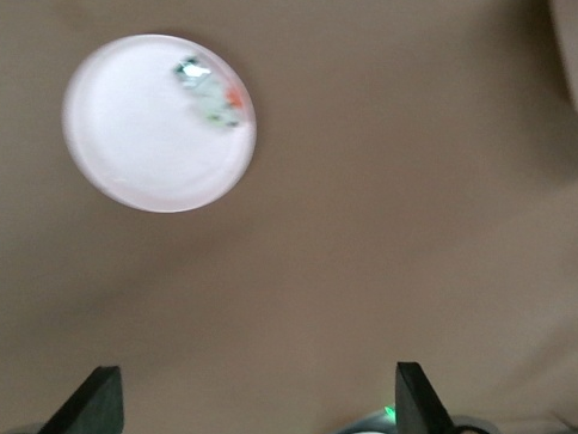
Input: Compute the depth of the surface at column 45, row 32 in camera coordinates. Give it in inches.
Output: The camera is 17.2 in from the surface at column 45, row 32.
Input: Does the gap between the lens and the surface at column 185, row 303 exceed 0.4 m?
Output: yes
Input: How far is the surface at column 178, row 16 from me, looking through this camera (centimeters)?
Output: 44.4 cm, roughly.
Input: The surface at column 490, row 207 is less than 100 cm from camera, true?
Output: yes
